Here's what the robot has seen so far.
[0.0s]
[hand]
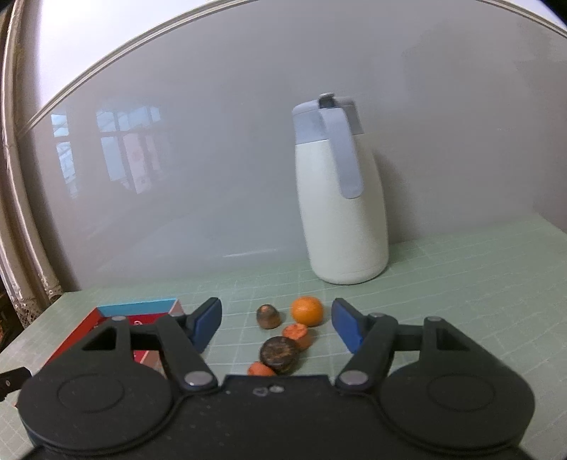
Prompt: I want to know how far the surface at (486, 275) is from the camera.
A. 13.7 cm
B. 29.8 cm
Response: B

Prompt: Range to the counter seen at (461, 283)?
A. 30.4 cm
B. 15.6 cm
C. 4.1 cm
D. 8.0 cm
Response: A

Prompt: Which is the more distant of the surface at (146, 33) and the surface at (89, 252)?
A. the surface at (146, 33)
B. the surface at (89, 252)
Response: B

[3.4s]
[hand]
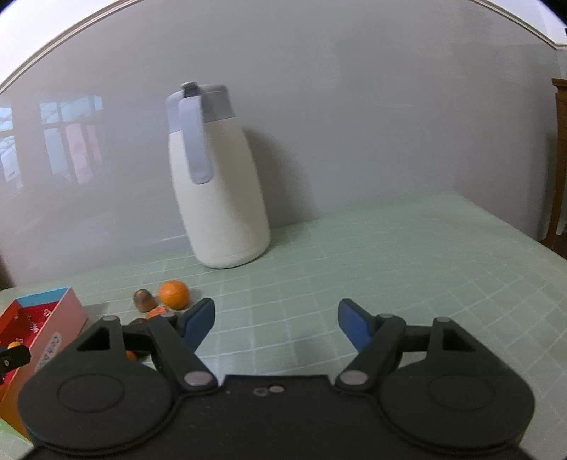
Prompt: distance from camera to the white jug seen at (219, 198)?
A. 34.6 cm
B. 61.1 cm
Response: A

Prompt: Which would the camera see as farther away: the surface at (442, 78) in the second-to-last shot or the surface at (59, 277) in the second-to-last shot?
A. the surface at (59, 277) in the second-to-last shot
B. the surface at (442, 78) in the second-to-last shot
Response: A

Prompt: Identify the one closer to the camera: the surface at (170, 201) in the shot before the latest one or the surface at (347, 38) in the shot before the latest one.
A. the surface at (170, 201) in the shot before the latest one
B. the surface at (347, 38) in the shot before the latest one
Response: B

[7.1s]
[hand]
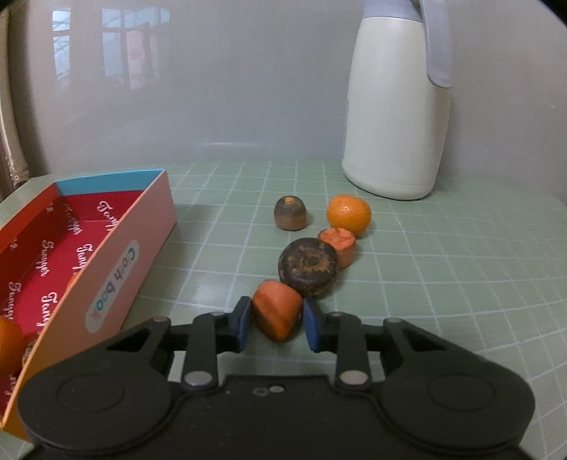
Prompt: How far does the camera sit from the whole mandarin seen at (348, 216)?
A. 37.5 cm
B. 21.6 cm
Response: B

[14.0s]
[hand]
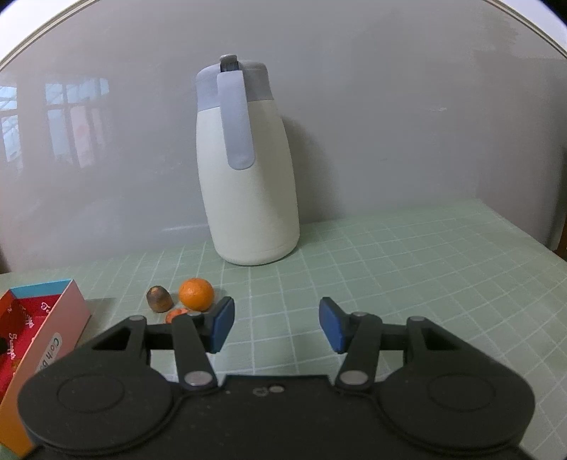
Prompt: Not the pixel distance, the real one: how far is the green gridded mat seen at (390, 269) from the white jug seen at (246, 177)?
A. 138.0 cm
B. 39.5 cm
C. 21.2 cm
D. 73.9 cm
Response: C

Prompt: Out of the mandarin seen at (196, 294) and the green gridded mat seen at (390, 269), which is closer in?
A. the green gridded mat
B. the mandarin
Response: B

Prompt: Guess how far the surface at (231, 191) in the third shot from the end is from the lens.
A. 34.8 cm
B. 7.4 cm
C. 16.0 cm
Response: A

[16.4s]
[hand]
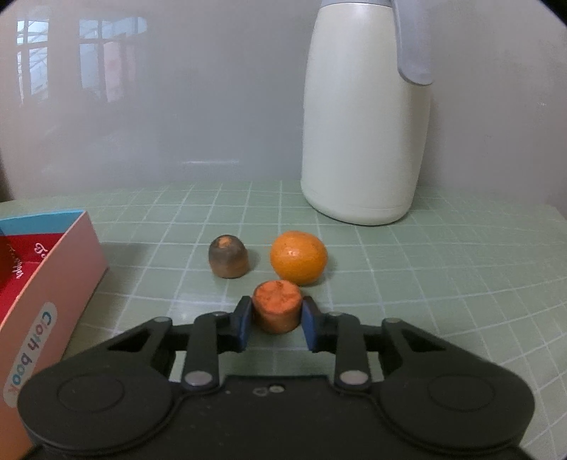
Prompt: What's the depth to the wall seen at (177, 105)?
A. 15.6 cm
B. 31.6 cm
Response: B

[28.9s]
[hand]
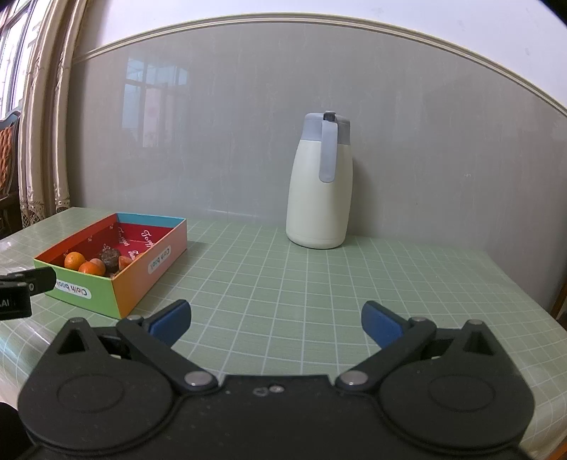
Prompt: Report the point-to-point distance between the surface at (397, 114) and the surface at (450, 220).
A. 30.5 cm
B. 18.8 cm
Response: A

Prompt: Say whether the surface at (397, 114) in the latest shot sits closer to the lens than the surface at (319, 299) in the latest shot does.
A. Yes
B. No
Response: B

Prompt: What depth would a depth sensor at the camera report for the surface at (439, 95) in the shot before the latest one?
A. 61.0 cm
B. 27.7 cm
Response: B

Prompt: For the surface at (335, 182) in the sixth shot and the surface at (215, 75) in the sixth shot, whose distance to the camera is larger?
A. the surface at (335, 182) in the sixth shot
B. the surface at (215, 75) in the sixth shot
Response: B

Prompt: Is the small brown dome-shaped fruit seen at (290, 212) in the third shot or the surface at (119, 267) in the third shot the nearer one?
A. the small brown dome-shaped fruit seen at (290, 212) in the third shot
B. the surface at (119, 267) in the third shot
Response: B

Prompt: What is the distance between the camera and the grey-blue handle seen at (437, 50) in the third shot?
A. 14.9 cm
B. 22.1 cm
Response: A

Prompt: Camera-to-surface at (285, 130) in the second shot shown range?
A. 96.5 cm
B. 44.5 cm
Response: B

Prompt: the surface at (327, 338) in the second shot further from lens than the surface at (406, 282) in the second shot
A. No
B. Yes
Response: A

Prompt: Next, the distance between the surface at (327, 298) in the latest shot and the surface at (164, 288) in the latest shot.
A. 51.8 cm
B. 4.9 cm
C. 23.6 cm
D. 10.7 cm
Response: C

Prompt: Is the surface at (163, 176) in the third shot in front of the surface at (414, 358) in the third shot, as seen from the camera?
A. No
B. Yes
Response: A

